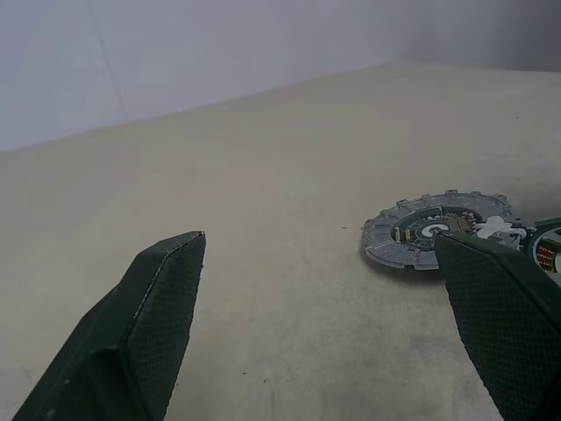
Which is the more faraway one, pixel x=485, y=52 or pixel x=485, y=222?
Pixel x=485, y=52

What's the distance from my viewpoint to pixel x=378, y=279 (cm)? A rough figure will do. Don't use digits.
Twenty-one centimetres

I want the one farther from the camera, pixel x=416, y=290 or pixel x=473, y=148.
Pixel x=473, y=148

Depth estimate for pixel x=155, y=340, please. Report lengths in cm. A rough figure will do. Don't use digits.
Seven centimetres

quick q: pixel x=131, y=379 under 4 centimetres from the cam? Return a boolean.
False

